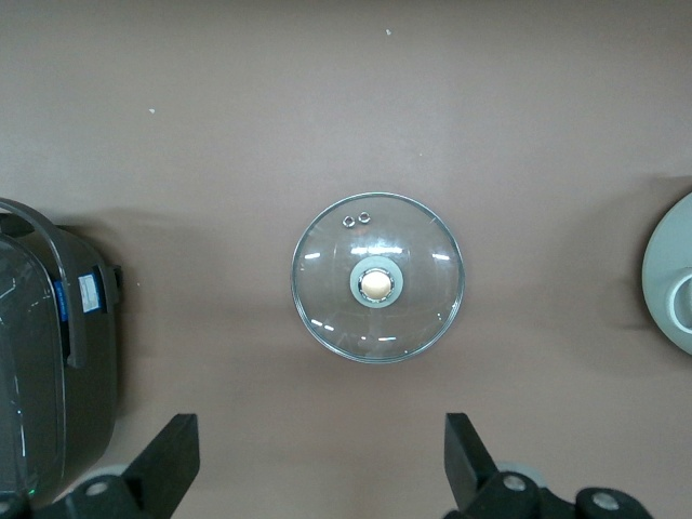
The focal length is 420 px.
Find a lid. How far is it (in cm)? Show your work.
Location: (378, 283)
Edges: (301, 316), (453, 239)
Apparent size = √((453 − 301)² + (316 − 239)²) = 170 px
Physical size ≈ 23.8 cm
Distance from the camera = focal length × physical size / apparent size = 420 × 23.8 / 170 = 58.8 cm
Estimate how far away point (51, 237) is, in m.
0.46
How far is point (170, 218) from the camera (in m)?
0.59
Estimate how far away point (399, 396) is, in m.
0.60
